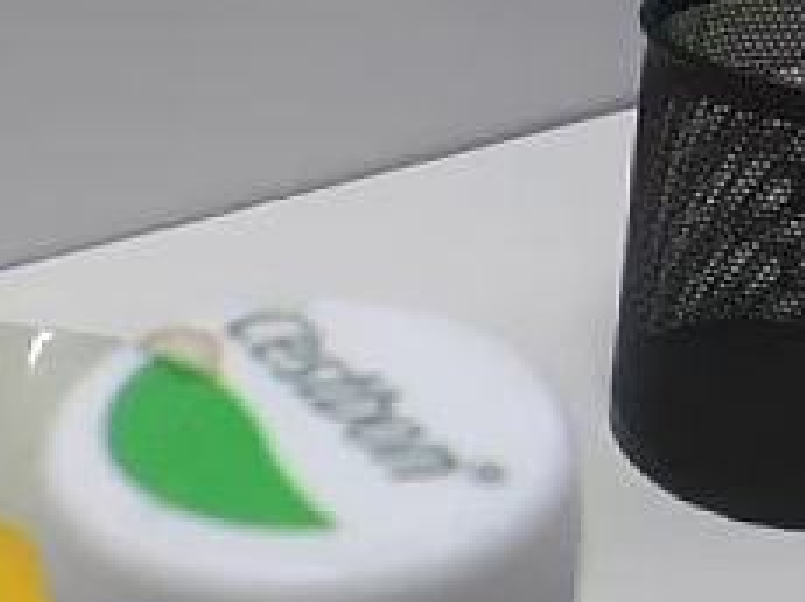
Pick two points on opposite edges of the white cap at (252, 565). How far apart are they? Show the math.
Real size ≈ 2.9 cm
Opposite edges: (47, 565), (575, 565)
Size in pixels = 575 - 47 = 528 px
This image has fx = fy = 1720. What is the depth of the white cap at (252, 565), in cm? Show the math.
Depth = focal length × real size / size in pixels = 1720 × 2.9 / 528 = 9.4 cm
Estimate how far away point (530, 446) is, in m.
0.10
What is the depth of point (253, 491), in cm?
9.1
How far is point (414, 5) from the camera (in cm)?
50.2
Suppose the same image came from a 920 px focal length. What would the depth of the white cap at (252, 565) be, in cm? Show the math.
Depth = focal length × real size / size in pixels = 920 × 2.9 / 528 = 5.1 cm
